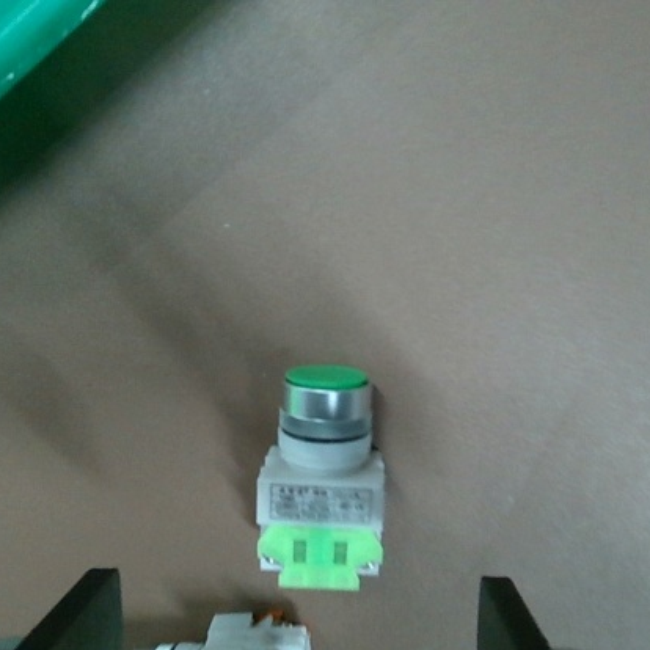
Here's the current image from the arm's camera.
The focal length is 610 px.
[request] Is the closest approach of the TCP's axis to the green button at column 319, row 376 within 40 millimetres? (yes/no)
[reply] no
[request] How far does the hand have to reach forward to get level with the green button at column 319, row 376? Roughly is fine. Write numbers in words.
[reply] eighteen millimetres
